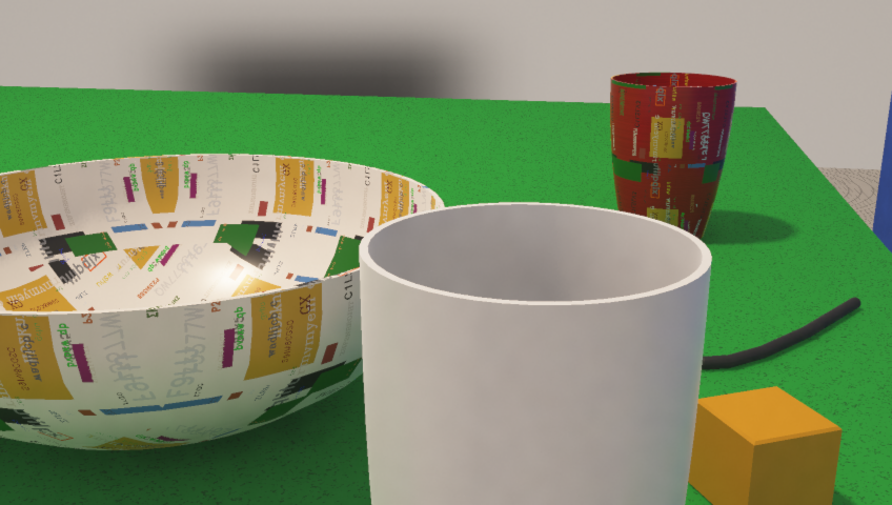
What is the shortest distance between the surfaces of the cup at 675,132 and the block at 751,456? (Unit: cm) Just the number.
29
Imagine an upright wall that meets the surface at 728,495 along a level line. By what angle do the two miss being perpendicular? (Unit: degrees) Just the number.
90
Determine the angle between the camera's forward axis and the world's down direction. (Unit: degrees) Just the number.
73
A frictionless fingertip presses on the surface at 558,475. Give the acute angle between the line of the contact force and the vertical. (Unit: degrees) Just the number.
89
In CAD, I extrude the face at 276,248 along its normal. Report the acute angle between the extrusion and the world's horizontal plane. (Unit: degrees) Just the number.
44
